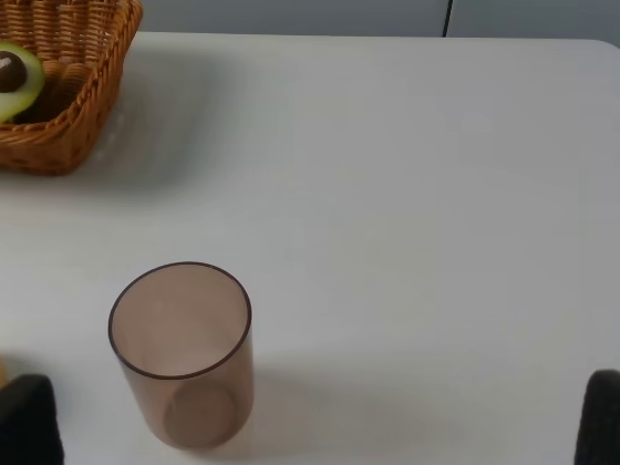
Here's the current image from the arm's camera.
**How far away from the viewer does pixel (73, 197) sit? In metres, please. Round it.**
Approx. 0.50 m

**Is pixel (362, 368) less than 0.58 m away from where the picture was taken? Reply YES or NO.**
YES

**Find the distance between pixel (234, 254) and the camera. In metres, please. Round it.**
Approx. 0.47 m

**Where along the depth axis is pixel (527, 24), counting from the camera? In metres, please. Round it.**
Approx. 0.76 m

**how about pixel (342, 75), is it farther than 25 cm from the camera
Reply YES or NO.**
YES

